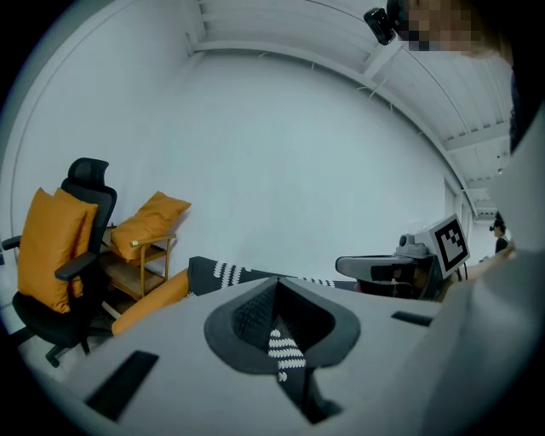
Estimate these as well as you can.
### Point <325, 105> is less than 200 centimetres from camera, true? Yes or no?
Yes

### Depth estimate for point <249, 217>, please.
The depth is 85.5 centimetres.

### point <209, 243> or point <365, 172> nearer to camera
That's point <209, 243>.

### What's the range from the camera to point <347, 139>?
I'd estimate 93.7 centimetres.

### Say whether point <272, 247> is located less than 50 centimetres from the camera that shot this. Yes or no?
No

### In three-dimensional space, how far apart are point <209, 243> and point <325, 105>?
roughly 153.1 centimetres

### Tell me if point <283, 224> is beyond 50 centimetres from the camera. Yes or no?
Yes

